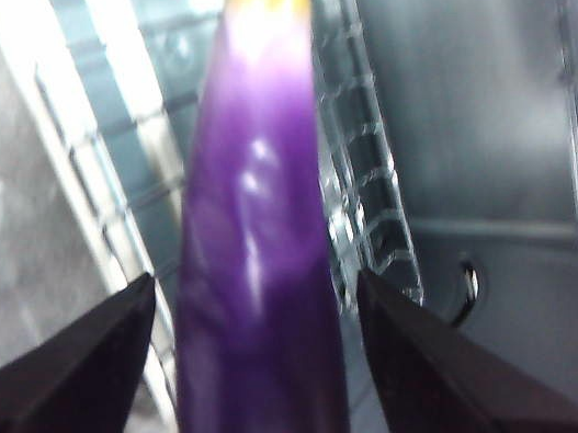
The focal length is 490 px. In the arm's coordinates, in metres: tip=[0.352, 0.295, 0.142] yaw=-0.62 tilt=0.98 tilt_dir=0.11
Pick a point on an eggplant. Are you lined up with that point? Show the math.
Eggplant: pixel (258, 235)
Going straight down, the gripper lands at: (39, 282)
Gap right in the image ≈ -0.021 m, ignoring height (the point only appears right of the landing spot because of the viewpoint)
Gap up in the image ≈ 0.011 m
Image right, in the arm's axes = (cos(yaw), sin(yaw)) = (cos(-0.62), sin(-0.62)) = (0.814, -0.581)
Image up, in the arm's axes = (-sin(yaw), cos(yaw)) = (0.581, 0.814)
Move = gap right × image right + gap up × image up = -0.021 × (0.814, -0.581) + 0.011 × (0.581, 0.814) = (-0.011, 0.021) m
New position = tip + move = (0.352, 0.295) + (-0.011, 0.021) = (0.341, 0.316) m
Length of the move = √((-0.011)² + 0.021²) = 0.024 m
Lined up (within 0.02 m)? 0.024 ≥ 0.02, so no
